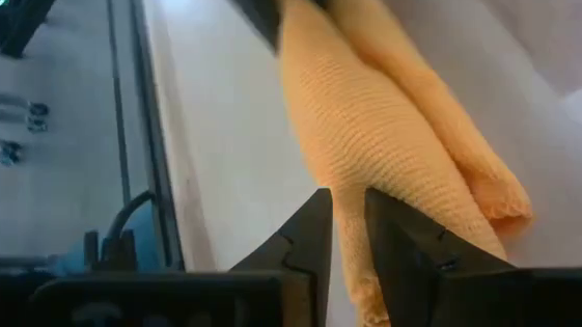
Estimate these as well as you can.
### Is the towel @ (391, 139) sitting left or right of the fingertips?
right

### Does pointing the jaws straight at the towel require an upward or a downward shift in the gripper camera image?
up

